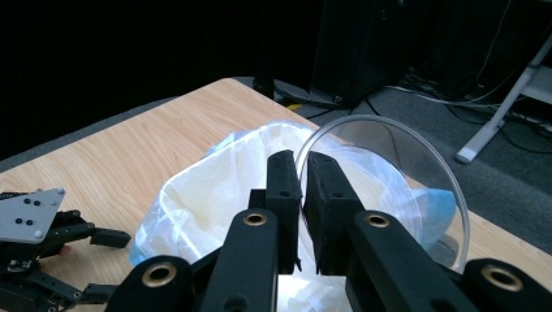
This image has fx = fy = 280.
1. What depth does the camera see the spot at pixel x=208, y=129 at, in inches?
20.9 inches.
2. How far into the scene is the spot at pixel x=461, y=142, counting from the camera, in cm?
150.4 centimetres.
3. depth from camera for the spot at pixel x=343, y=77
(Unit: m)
1.570 metres.
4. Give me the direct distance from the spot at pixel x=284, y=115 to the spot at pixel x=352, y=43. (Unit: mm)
1058 millimetres.
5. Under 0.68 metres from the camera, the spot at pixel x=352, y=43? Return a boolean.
False
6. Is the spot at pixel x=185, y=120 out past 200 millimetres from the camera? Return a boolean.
True
